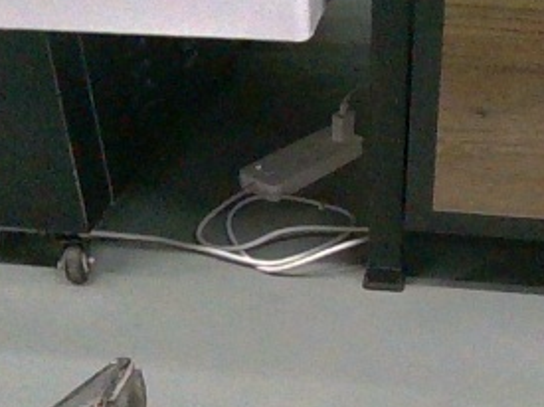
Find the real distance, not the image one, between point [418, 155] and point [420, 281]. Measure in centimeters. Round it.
Somewhere around 19 centimeters.
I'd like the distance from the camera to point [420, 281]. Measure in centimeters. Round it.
Estimated at 97 centimeters.
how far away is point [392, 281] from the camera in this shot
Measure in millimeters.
Somewhere near 955 millimeters.
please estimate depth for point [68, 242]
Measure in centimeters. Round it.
Estimated at 104 centimeters.
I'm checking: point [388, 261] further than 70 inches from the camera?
No.
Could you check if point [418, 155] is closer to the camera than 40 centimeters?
No.
